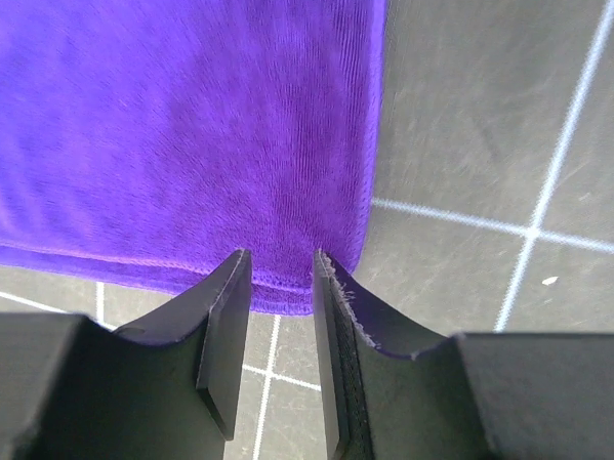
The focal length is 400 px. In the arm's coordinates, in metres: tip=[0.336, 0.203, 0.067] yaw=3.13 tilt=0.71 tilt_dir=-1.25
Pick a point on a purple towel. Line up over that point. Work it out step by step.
Purple towel: at (161, 119)
Spot straight below the gripper: (305, 233)
Gap right in the image: about -0.071 m
Gap up in the image: about 0.052 m
Image right, in the arm's axes = (cos(yaw), sin(yaw)) = (cos(3.13), sin(3.13)) = (-1.000, 0.012)
Image up, in the arm's axes = (-sin(yaw), cos(yaw)) = (-0.012, -1.000)
Move = gap right * image right + gap up * image up = -0.071 * (-1.000, 0.012) + 0.052 * (-0.012, -1.000) = (0.070, -0.053) m
New position = tip + move = (0.336, 0.203) + (0.070, -0.053) = (0.406, 0.150) m
Length of the move = sqrt(0.070^2 + (-0.053)^2) = 0.088 m
Lined up before the move (within 0.02 m)? 0.088 >= 0.02, so no
